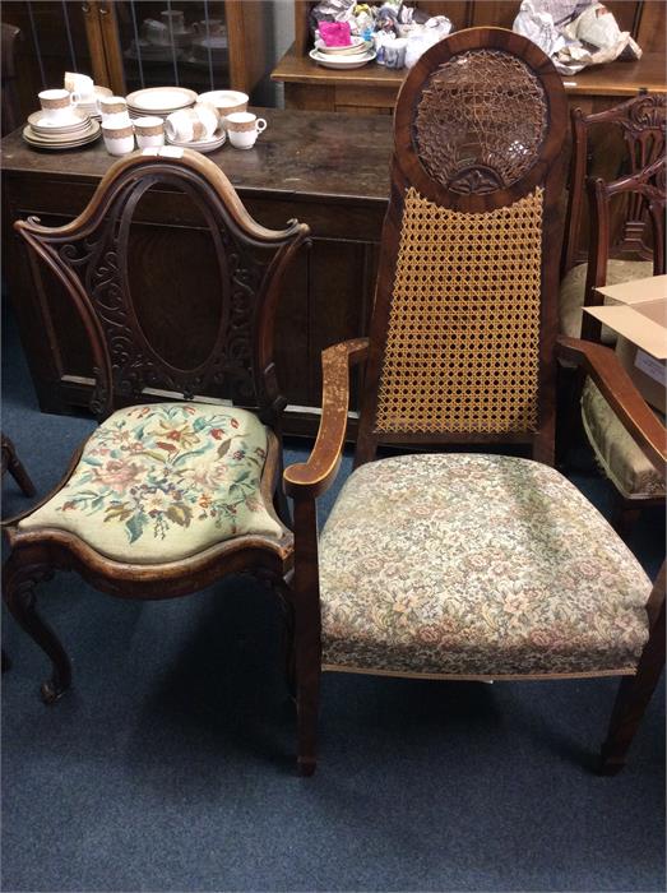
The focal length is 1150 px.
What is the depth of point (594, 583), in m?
2.06
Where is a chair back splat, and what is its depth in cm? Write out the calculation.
Pixel: (471, 250)
Edges: (452, 438), (490, 28)
Size in pixels = √((490 − 452)² + (438 − 28)²) = 412 px
True size ≈ 79.7 cm
Distance from the camera = focal length × true size ÷ size in pixels = 1150 × 79.7 ÷ 412 = 222.5 cm
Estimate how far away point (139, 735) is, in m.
2.35
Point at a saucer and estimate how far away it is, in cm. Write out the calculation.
Pixel: (202, 143)
Edges: (168, 144), (225, 140)
Size in pixels = √((225 − 168)² + (144 − 140)²) = 57 px
True size ≈ 13.2 cm
Distance from the camera = focal length × true size ÷ size in pixels = 1150 × 13.2 ÷ 57 = 266.3 cm
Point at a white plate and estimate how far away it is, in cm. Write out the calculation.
Pixel: (61, 137)
Edges: (24, 138), (100, 130)
Size in pixels = √((100 − 24)² + (138 − 130)²) = 76 px
True size ≈ 17.9 cm
Distance from the camera = focal length × true size ÷ size in pixels = 1150 × 17.9 ÷ 76 = 270.9 cm
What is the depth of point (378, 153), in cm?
272.0
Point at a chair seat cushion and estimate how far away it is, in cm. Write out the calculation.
Pixel: (476, 574)
Edges: (320, 551), (647, 597)
Size in pixels = √((647 − 320)² + (597 − 551)²) = 330 px
True size ≈ 59.2 cm
Distance from the camera = focal length × true size ÷ size in pixels = 1150 × 59.2 ÷ 330 = 206.3 cm
